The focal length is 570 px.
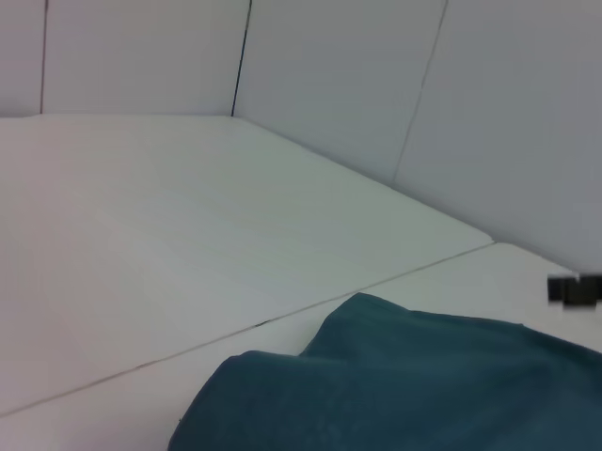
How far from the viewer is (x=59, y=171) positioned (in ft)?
2.229

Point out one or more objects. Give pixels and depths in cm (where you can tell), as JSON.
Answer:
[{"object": "shirt", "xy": [403, 384]}, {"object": "pale panelled wall", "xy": [329, 75], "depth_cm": 98.5}]

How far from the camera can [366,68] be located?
0.936 meters

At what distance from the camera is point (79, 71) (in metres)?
0.881

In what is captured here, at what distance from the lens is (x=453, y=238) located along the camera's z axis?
0.780 metres

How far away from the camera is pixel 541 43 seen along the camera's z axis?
29.67 inches

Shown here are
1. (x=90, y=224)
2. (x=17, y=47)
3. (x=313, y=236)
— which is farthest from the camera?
(x=17, y=47)

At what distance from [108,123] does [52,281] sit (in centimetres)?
49.5

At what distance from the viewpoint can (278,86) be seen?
41.78 inches

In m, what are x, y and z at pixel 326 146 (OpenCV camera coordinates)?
(0.058, -0.149, 1.018)

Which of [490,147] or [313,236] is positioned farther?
[490,147]

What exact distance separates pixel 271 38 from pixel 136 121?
0.294 metres

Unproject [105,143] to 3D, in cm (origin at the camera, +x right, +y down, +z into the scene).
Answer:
(-26.6, -12.2, 81.3)

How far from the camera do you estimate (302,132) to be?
1047 mm

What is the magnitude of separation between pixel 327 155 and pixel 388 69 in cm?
18.7

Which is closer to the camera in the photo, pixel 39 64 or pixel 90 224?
pixel 90 224

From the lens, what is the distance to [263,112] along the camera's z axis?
1097mm

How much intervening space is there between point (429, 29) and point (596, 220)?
0.358m
